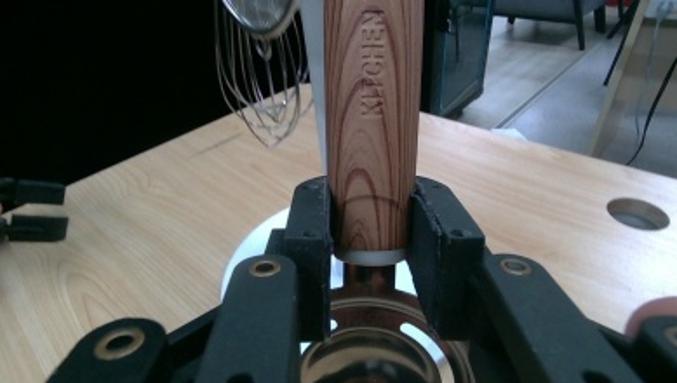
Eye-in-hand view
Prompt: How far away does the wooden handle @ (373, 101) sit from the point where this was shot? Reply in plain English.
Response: The depth is 91 mm.

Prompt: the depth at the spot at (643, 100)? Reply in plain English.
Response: Estimated at 1261 mm.

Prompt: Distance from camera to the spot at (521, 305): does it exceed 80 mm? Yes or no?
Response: no

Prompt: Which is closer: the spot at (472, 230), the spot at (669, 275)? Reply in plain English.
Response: The spot at (472, 230) is in front.

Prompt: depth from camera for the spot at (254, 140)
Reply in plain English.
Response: 539 mm or so.

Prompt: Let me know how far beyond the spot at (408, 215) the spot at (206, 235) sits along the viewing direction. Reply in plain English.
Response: Depth difference is 281 mm.

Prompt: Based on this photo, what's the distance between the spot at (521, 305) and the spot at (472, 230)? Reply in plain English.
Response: approx 19 mm

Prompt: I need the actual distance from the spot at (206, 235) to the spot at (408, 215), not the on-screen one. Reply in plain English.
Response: It's about 321 mm.

